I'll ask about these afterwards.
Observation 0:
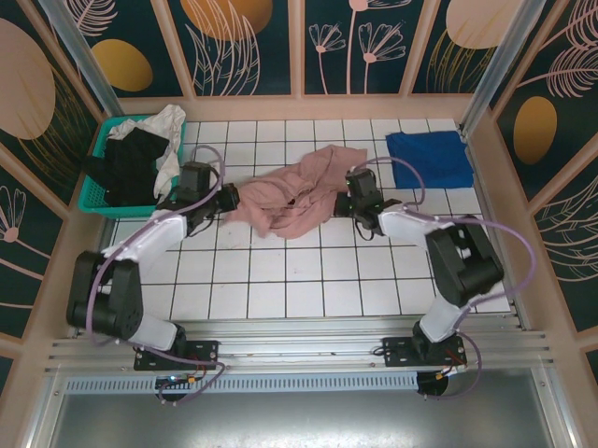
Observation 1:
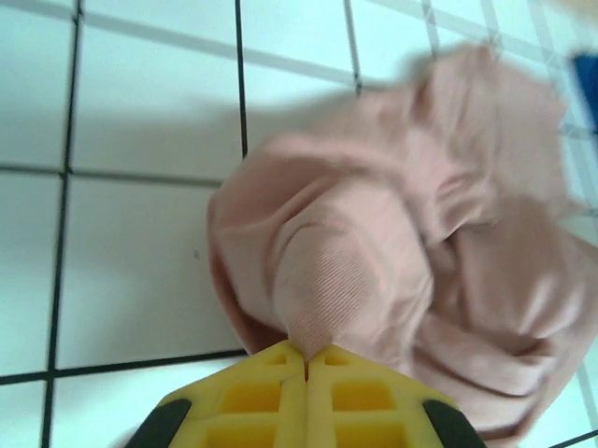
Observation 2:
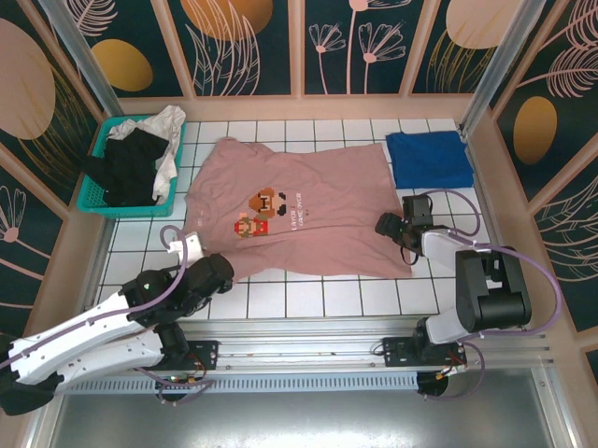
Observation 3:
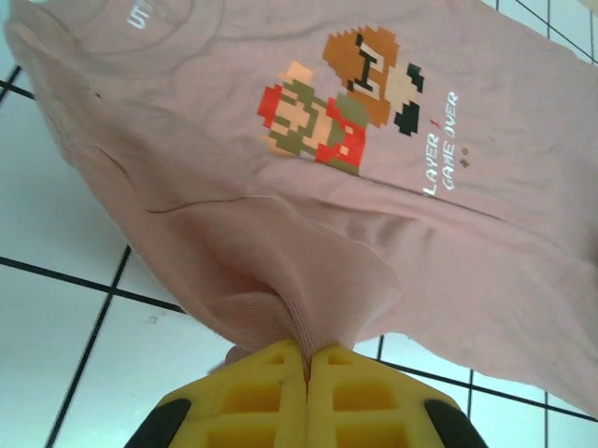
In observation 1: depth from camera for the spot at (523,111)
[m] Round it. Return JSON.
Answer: {"value_m": 0.38}
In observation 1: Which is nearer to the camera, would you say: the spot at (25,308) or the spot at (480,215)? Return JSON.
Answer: {"value": "spot at (25,308)"}
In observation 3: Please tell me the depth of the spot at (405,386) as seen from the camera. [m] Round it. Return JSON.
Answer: {"value_m": 0.07}
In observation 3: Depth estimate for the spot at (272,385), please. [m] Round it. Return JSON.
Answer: {"value_m": 0.07}
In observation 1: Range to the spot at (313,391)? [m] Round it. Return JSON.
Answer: {"value_m": 0.07}
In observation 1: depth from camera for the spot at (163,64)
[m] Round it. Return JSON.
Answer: {"value_m": 0.23}
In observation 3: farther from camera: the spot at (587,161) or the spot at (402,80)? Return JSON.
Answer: {"value": "spot at (587,161)"}
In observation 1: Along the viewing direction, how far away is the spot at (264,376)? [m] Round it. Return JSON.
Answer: {"value_m": 0.07}
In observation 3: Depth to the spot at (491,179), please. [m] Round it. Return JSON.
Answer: {"value_m": 0.39}
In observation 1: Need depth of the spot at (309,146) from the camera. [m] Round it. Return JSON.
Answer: {"value_m": 0.21}
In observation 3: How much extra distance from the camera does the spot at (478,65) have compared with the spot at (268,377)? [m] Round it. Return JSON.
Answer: {"value_m": 0.35}
